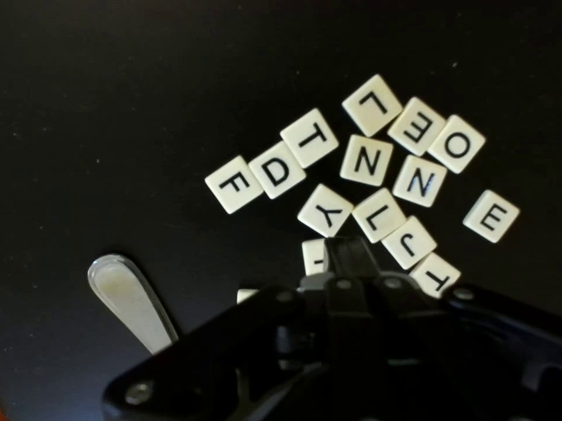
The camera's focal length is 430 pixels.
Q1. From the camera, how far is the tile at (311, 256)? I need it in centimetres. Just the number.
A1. 19.5

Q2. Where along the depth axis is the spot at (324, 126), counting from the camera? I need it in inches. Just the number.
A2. 7.1

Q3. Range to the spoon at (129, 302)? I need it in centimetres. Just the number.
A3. 19.5

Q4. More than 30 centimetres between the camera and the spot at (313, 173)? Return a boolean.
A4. false

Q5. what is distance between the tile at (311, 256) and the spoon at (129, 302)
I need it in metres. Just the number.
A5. 0.086

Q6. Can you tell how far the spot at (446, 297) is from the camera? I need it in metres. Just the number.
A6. 0.122

